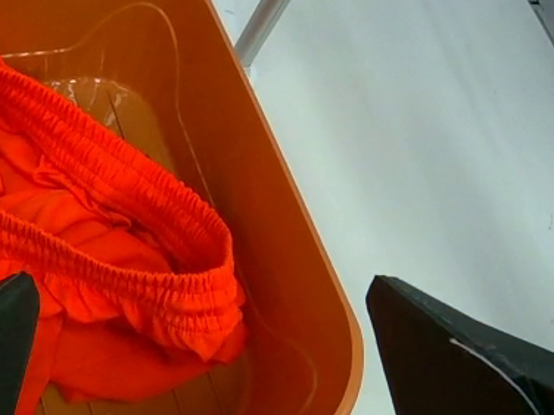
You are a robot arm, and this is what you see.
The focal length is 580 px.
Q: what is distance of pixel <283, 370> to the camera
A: 42.1 cm
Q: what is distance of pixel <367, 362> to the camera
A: 54.1 cm
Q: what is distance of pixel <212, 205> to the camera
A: 48.6 cm
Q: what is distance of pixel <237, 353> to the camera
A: 43.5 cm
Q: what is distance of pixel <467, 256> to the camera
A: 64.7 cm
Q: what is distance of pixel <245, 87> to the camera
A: 41.2 cm
